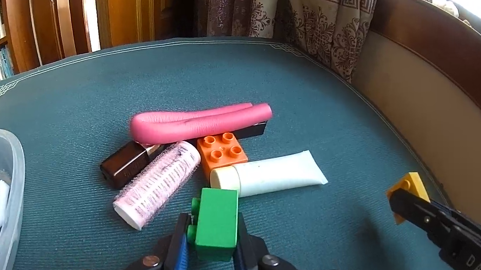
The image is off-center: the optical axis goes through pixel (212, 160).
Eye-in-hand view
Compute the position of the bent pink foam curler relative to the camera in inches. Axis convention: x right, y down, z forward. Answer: (-1.7, -1.1, 5.9)
